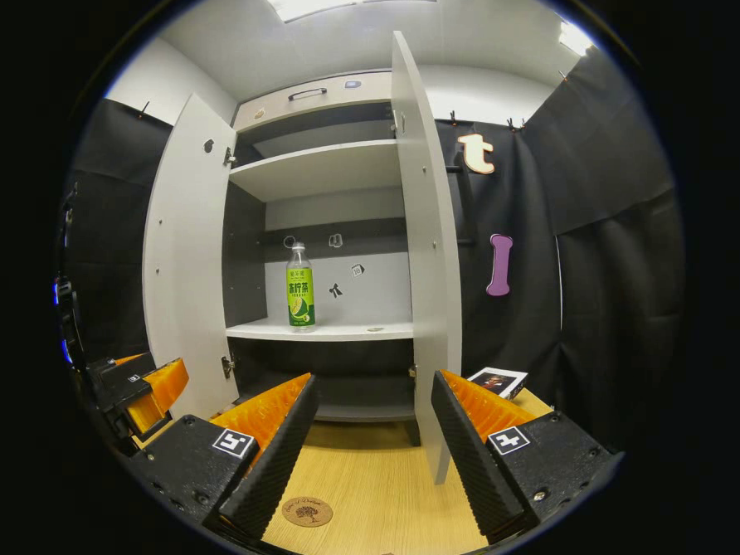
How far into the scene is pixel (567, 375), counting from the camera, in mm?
I'd say 838 mm.

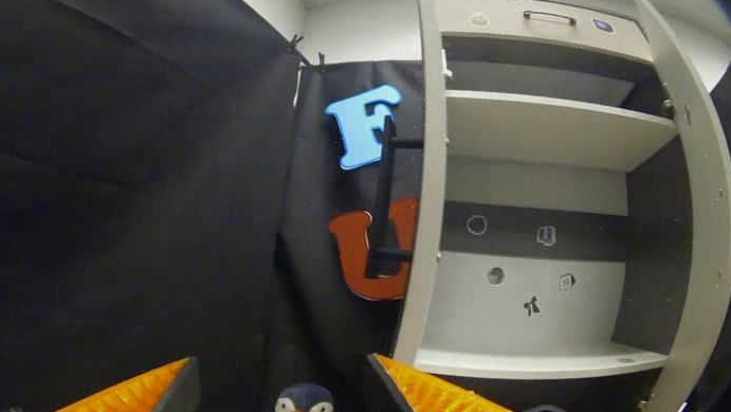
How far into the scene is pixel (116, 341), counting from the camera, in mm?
I'd say 525 mm.

